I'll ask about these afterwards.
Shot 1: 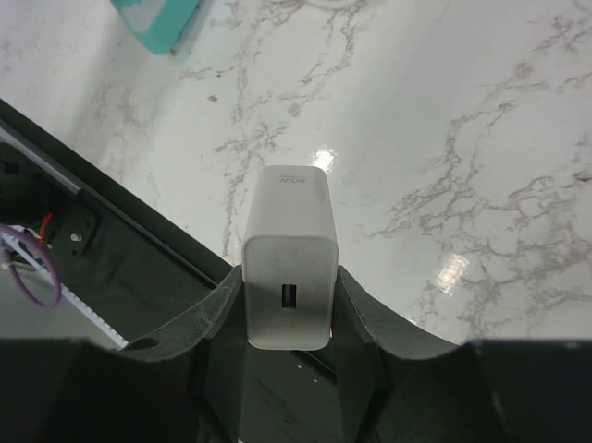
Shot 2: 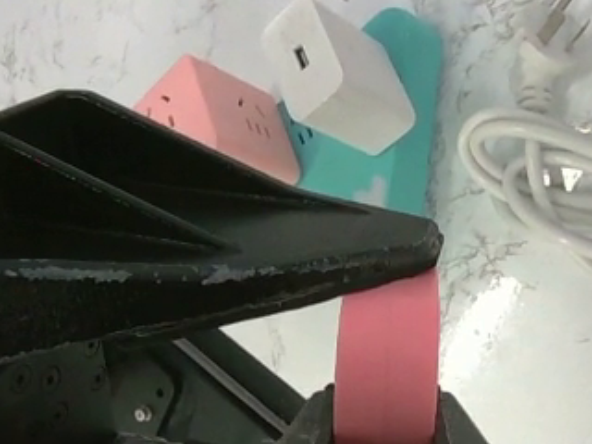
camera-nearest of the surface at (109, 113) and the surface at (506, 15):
the surface at (109, 113)
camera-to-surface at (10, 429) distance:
15.3 cm
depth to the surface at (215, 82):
36.9 cm
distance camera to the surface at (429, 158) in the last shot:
38.4 cm
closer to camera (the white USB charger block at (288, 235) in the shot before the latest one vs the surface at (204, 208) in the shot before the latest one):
the white USB charger block at (288, 235) in the shot before the latest one
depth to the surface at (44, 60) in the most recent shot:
56.4 cm
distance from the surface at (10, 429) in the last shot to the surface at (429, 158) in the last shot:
27.6 cm
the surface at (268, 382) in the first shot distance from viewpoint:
36.3 cm
